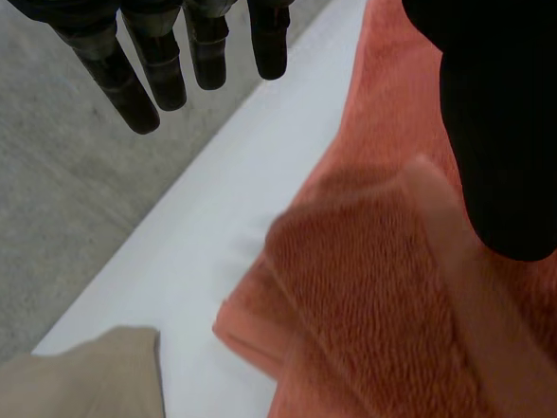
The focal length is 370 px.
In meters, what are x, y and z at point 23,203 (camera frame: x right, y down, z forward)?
(-0.330, -0.007, 0.479)

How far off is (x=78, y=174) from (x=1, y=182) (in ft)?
0.286

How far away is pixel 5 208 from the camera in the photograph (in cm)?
46.8

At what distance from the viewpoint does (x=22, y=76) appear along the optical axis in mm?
470

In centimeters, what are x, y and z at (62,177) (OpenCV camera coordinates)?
(-29.4, -4.2, 50.4)

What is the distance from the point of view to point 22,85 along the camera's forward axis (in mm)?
470

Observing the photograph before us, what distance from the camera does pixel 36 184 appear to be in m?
0.486

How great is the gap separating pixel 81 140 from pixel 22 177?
0.088 metres

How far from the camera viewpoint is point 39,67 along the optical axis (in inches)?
18.87

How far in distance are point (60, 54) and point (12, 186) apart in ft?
0.600

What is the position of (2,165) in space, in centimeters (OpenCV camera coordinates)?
(-34.4, -5.4, 46.3)

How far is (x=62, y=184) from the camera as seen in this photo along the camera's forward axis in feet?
1.656

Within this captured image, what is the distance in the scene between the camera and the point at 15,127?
1.538 feet

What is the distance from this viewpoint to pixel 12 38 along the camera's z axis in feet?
1.512

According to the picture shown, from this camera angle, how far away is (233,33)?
2.152 feet
